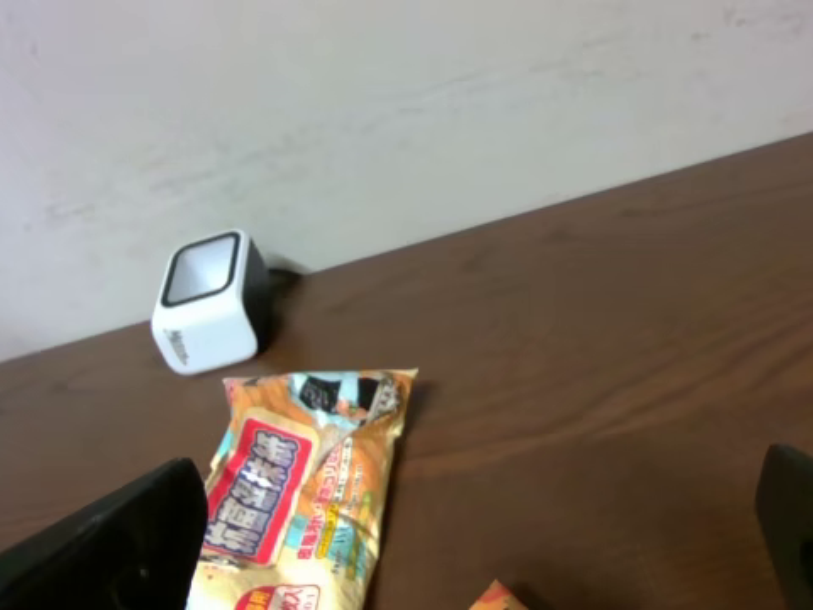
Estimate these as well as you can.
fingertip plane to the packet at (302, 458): 6.9 inches
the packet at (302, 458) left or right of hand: left
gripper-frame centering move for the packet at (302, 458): 3.8 inches to the left and 5.5 inches down
